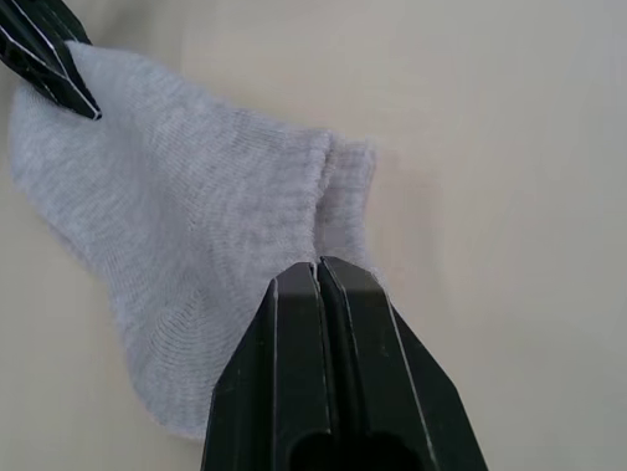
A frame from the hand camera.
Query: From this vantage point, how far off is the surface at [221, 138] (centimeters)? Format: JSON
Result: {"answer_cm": 13.7}
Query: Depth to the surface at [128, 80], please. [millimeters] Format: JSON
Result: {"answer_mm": 168}
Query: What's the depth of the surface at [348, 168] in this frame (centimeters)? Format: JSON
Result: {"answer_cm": 12.6}
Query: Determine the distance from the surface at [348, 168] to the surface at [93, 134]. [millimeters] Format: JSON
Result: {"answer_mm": 119}
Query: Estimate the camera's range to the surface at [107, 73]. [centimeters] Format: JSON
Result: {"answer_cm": 17.5}
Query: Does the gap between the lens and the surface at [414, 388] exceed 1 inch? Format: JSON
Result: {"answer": true}
